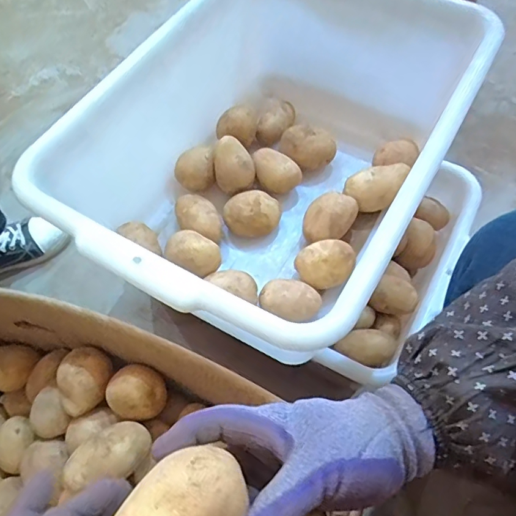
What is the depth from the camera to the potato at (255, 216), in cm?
63.2
